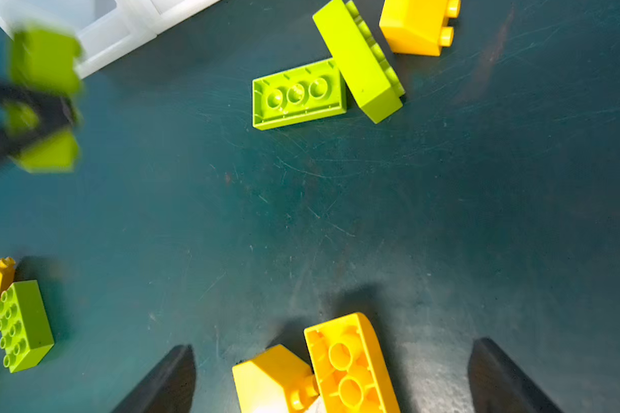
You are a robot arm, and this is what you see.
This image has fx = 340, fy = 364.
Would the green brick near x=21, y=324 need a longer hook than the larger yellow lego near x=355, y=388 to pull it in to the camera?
yes
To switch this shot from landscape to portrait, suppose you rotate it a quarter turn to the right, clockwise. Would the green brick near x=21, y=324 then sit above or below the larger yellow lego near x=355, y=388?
above
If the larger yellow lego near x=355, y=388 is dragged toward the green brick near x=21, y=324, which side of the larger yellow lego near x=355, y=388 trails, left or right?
right
